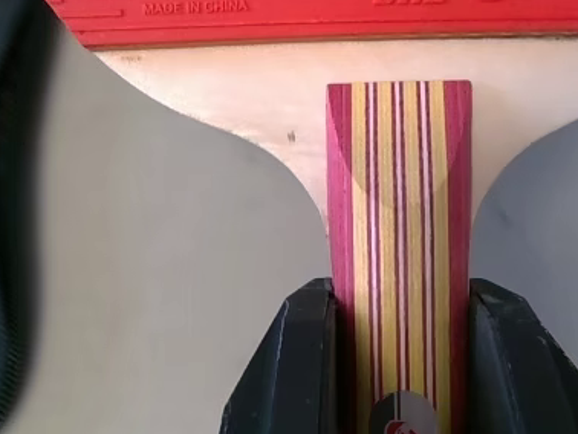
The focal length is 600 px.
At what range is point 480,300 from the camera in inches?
4.19

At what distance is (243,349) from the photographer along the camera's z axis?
172mm

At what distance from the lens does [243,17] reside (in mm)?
110

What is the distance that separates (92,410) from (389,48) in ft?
0.43

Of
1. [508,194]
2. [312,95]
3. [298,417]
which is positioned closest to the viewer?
[298,417]

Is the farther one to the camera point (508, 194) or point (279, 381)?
point (508, 194)

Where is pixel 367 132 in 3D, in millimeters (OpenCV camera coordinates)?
(14, -15, 105)

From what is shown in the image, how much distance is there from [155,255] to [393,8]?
0.11 metres

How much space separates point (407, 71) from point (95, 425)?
13.1cm

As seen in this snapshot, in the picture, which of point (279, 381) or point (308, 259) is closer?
point (279, 381)

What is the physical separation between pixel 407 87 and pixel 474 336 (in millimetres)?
46

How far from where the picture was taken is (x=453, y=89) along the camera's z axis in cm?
10.4

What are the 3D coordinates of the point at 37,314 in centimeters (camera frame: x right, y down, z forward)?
(-7.3, 2.9, 18.1)

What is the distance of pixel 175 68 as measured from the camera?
115mm

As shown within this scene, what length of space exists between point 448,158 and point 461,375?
0.04 metres

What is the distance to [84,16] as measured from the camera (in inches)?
4.42

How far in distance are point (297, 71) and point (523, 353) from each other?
6.3 centimetres

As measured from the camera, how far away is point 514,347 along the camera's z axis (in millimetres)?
91

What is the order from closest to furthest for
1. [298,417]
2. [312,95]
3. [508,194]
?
[298,417]
[312,95]
[508,194]

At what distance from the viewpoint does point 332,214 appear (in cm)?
10.9

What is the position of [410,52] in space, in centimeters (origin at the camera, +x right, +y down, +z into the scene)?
(2.2, -2.9, 10.7)

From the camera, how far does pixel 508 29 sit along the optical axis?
10.4cm
